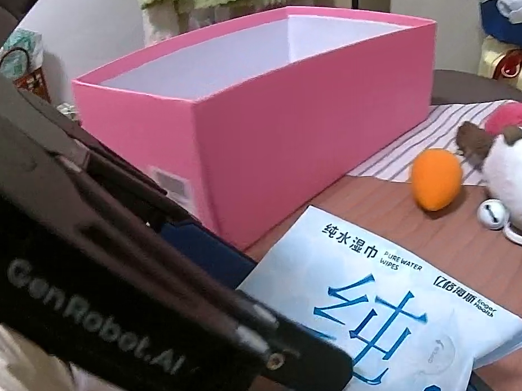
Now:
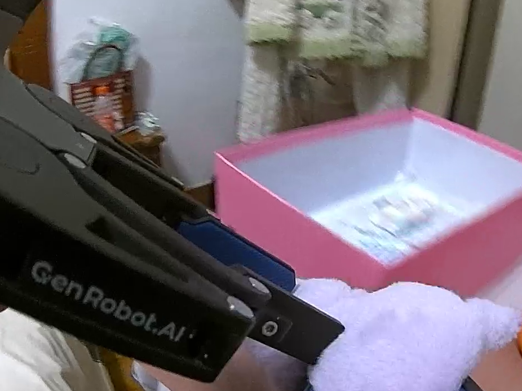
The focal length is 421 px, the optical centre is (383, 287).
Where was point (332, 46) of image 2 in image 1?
out of view
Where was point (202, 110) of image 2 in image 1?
hidden
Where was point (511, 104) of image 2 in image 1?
[418, 10]
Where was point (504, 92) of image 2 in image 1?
[410, 0]
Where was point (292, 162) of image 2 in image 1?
[155, 75]
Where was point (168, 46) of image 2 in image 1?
[74, 36]
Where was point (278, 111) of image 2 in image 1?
hidden
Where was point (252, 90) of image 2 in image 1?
hidden
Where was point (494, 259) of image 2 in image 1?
[374, 114]
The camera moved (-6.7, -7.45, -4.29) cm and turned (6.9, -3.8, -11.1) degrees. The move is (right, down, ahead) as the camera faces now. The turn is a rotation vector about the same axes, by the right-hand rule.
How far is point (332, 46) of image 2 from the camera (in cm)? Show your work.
In image 1: out of view, so can't triangulate
Depth ≈ 98.8 cm
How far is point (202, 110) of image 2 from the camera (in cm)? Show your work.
In image 1: hidden, so can't triangulate
Depth ≈ 147.0 cm
